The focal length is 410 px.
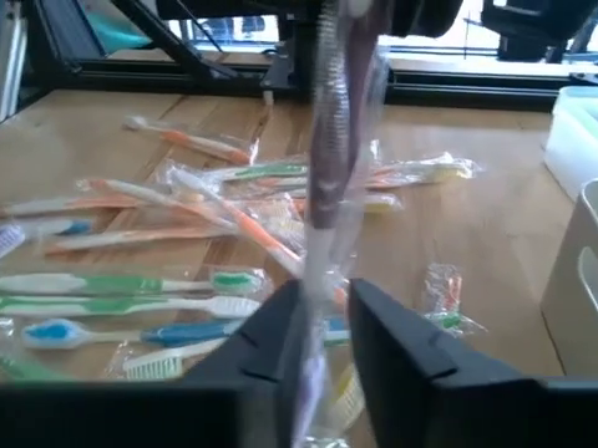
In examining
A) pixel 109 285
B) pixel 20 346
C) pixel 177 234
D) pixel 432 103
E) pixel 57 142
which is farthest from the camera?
pixel 432 103

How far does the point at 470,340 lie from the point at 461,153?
0.229 metres

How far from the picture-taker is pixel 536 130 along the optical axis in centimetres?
44.3

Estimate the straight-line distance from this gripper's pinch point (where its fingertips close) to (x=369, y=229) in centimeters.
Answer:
20.7

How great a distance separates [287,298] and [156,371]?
0.493ft

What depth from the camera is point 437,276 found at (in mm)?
272

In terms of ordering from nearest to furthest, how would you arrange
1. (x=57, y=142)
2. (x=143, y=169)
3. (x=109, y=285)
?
(x=109, y=285)
(x=143, y=169)
(x=57, y=142)

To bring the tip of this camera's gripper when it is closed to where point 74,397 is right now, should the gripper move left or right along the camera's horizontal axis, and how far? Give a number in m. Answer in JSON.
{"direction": "left", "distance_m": 0.028}

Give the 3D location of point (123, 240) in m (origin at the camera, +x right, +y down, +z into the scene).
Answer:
(-0.130, 0.012, 0.297)

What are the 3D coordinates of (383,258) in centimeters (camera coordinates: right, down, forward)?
(5.9, 2.4, 28.6)

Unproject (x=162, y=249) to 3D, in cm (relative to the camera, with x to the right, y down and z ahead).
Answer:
(-10.0, 1.9, 29.4)

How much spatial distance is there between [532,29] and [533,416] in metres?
0.179

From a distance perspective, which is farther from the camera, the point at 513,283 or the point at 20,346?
the point at 513,283

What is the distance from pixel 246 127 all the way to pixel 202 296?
0.836 feet

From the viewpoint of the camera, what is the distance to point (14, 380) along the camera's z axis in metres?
0.210

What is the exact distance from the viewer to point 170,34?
504mm

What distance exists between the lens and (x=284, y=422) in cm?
6.6

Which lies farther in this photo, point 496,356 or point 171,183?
point 171,183

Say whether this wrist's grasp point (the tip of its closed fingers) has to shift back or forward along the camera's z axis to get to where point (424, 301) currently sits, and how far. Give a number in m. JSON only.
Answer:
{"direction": "forward", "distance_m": 0.145}

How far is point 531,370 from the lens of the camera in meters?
0.218

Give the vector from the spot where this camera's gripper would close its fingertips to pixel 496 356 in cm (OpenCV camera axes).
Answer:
(10.1, 5.5, 11.5)

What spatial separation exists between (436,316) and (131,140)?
0.357 metres

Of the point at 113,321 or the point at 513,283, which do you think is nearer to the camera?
the point at 113,321

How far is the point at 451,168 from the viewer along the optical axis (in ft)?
1.147

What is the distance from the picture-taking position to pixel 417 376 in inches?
2.45

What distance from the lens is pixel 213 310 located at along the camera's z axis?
0.238 m

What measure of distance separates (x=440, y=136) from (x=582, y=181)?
5.73 inches
